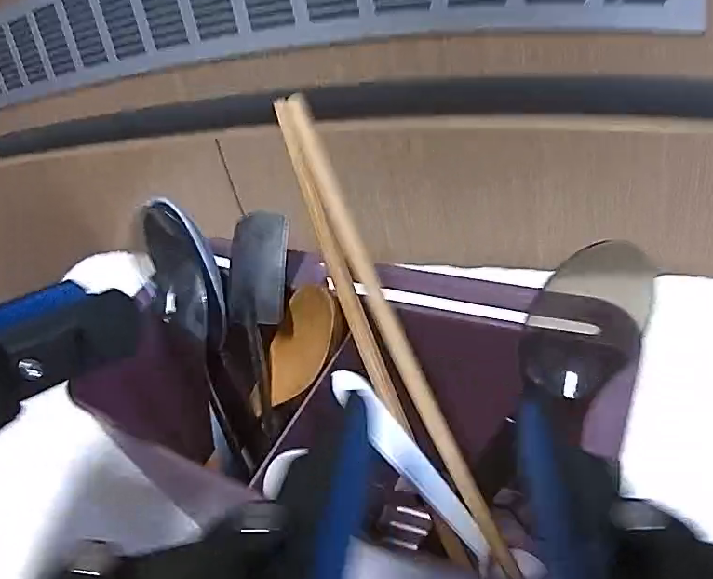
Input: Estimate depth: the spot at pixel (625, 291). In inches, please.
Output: 5.3
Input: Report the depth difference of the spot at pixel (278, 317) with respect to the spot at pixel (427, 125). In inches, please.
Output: -3.8
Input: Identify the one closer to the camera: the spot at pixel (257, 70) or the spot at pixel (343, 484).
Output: spot at pixel (343, 484)
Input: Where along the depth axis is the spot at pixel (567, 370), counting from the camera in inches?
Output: 5.8
